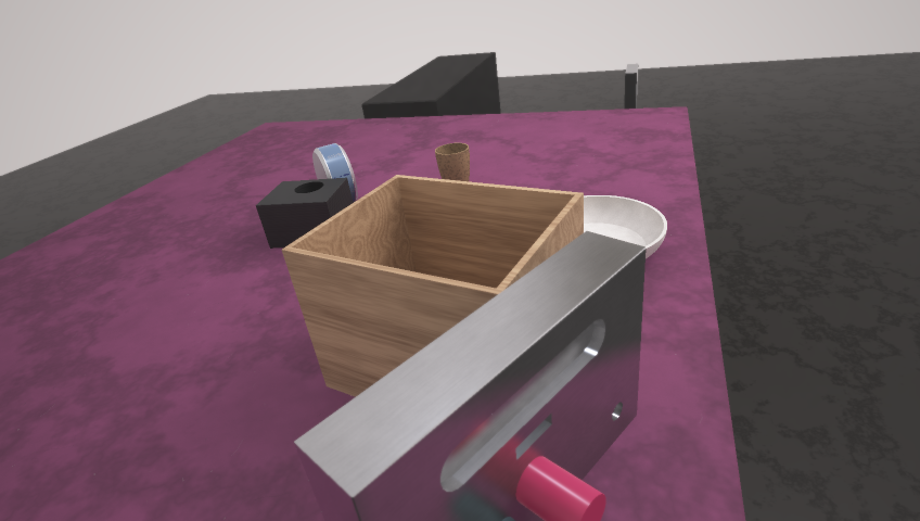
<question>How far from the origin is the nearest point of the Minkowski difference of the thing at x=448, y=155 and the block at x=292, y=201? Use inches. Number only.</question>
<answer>5</answer>
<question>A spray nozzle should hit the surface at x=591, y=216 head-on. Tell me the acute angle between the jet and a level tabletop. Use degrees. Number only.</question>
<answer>45</answer>
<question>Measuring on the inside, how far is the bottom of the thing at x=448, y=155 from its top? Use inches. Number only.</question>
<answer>2</answer>
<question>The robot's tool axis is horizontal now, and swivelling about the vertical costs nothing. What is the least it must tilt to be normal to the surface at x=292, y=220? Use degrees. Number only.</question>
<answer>0</answer>
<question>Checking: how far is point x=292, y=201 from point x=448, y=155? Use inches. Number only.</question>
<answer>8</answer>
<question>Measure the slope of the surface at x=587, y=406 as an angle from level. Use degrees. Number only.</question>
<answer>90</answer>
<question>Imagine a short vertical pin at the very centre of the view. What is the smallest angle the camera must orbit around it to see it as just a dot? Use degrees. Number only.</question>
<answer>60</answer>
